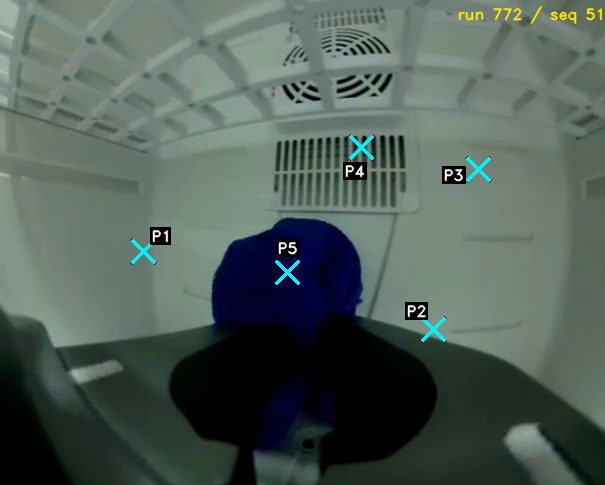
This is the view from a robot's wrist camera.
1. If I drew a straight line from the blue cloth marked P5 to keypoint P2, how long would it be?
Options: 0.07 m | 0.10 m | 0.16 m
0.10 m
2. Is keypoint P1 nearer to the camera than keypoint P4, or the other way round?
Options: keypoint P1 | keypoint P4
keypoint P4
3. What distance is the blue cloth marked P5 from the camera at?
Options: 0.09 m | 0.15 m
0.09 m
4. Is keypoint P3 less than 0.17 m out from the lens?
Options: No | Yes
Yes
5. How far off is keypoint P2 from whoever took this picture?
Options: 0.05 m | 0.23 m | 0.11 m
0.11 m
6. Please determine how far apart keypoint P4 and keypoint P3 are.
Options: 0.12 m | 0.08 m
0.08 m
